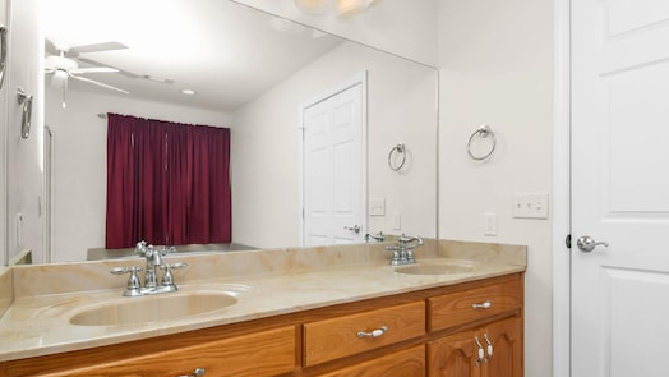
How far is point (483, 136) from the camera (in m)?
2.045
